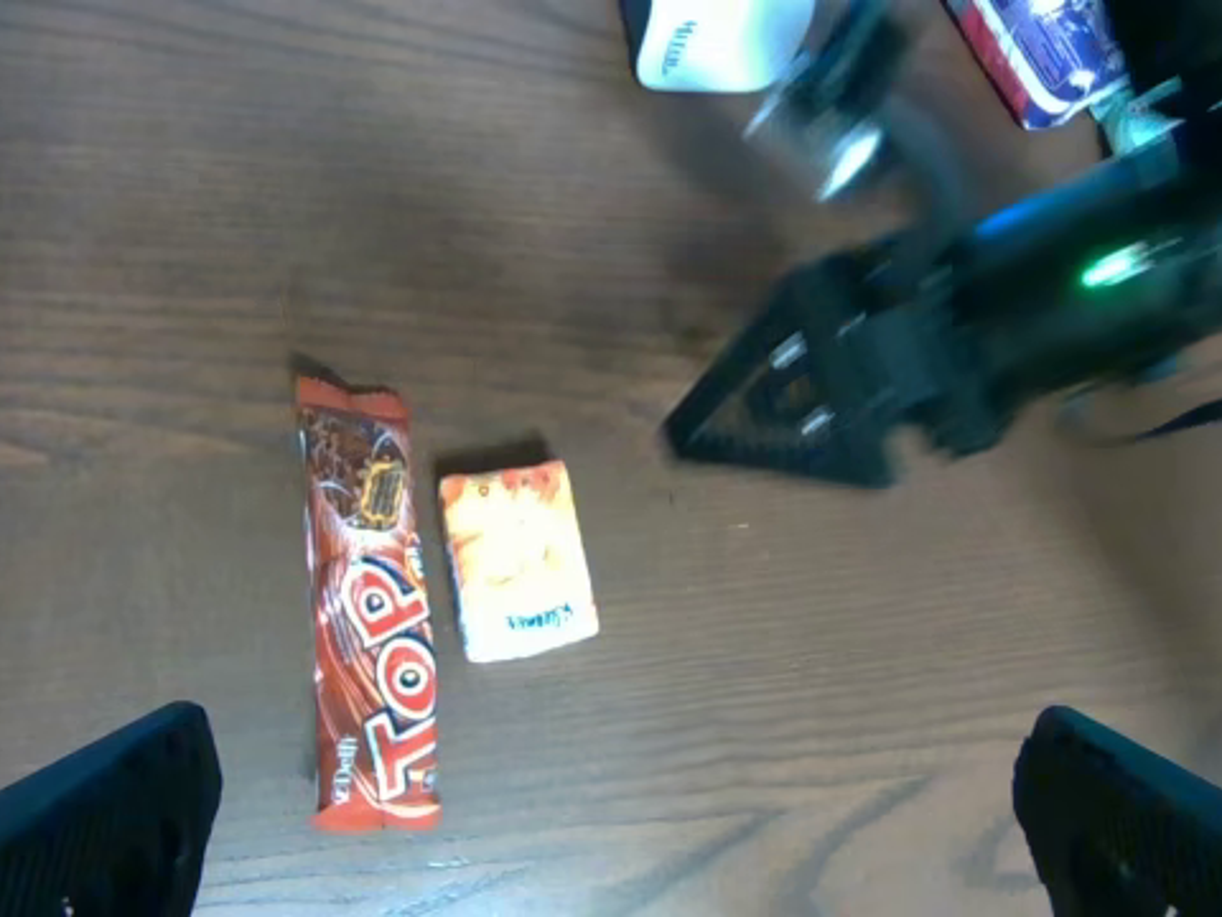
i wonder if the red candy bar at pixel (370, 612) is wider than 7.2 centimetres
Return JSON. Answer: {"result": false}
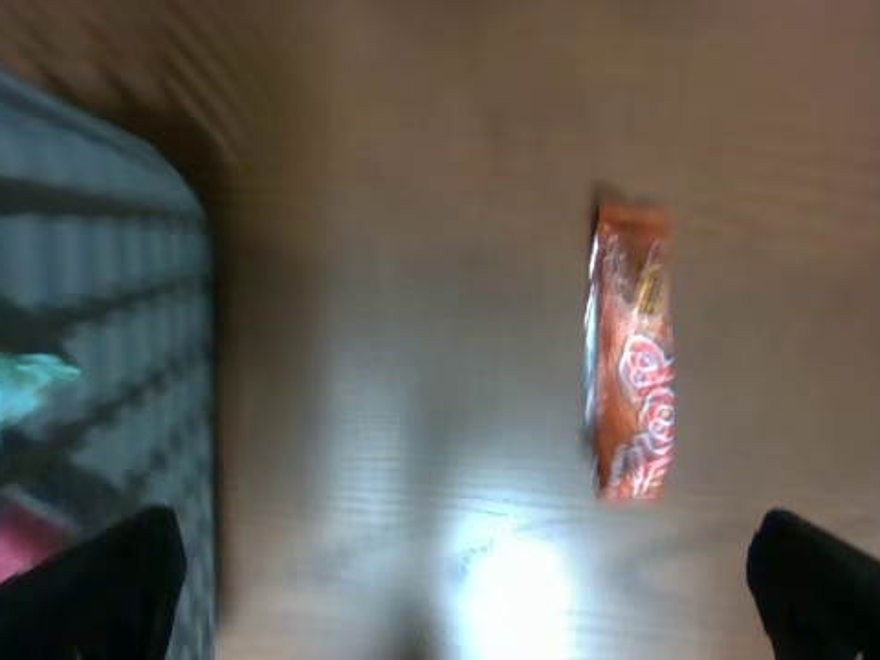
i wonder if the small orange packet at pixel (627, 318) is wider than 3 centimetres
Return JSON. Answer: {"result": true}
